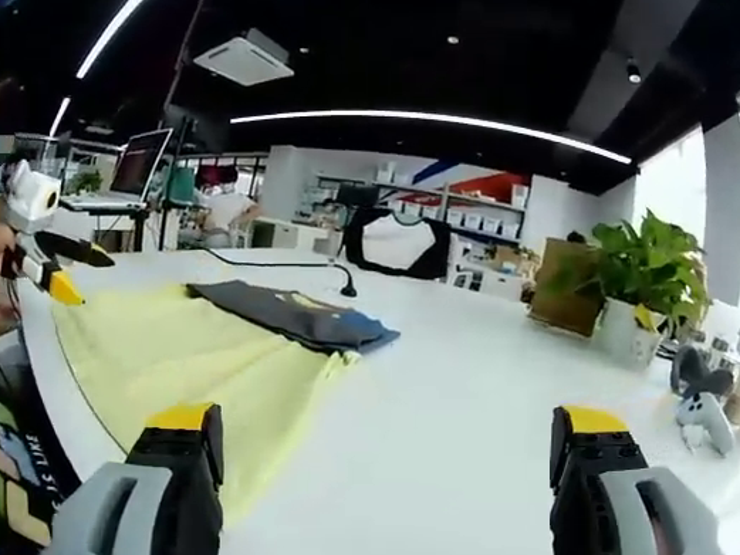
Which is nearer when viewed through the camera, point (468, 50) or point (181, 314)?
point (181, 314)

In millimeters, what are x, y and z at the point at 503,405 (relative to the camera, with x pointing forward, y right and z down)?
(287, 146, 143)

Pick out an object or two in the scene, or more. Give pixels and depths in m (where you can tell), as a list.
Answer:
- sheet [178, 361]: 0.243 m
- garment [291, 315]: 0.441 m
- white controller [703, 418]

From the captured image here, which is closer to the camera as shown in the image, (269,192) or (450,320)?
(450,320)

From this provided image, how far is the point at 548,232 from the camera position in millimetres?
4419

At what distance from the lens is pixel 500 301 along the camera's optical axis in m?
0.987

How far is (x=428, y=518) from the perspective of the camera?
0.442ft

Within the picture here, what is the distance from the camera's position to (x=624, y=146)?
8.443 ft

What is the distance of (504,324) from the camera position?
669mm

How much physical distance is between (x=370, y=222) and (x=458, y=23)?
221.5 cm

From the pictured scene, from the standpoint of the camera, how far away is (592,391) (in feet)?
1.082

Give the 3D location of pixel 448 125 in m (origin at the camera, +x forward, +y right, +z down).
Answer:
(4.276, 1.232, -2.455)

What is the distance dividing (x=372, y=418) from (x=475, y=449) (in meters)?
0.093

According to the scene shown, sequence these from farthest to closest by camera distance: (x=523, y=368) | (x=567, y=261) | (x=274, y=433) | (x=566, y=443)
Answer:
(x=567, y=261) > (x=523, y=368) > (x=274, y=433) > (x=566, y=443)

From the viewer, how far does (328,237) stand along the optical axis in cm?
433.0

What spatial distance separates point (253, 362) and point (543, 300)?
0.809 meters

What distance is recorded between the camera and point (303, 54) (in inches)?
110.23

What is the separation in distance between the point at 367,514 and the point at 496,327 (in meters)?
0.573
